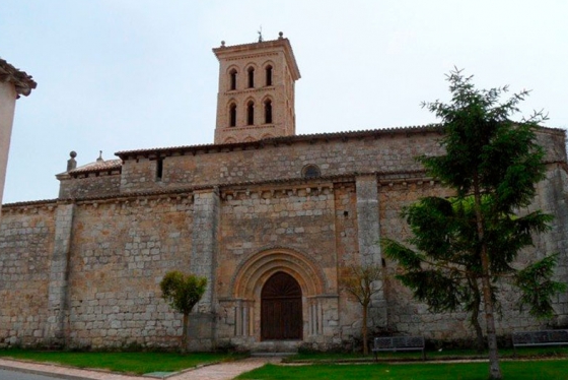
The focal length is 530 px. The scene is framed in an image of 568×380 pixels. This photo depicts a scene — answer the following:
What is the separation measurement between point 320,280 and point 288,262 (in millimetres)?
1427

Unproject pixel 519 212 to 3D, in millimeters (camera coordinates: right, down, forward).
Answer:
(8369, 809, 18712)

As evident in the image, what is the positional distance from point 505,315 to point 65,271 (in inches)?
649

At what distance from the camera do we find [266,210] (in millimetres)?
20264

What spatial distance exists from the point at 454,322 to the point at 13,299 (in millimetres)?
17041

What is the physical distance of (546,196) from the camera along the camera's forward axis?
18.7m

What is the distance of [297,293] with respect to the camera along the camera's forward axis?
19.5 m

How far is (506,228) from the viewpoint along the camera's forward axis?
1158cm

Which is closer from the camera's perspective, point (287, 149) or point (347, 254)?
point (347, 254)

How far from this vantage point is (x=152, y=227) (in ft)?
68.6

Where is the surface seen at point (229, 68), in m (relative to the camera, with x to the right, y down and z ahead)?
(-4.54, -10.15, 44.39)

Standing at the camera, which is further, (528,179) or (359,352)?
(359,352)

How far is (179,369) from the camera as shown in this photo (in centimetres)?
1393

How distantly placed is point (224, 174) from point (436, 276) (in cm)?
1522

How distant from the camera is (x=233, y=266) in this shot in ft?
65.0

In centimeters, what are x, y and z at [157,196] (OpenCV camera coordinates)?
(-505, 26, 2115)

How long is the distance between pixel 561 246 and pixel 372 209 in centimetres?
641

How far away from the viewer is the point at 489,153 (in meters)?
11.7

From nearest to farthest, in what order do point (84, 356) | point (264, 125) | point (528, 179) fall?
point (528, 179) < point (84, 356) < point (264, 125)

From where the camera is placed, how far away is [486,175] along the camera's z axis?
39.6 ft

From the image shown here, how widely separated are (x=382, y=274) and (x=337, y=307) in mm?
1955

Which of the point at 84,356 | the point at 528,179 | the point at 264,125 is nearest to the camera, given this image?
the point at 528,179
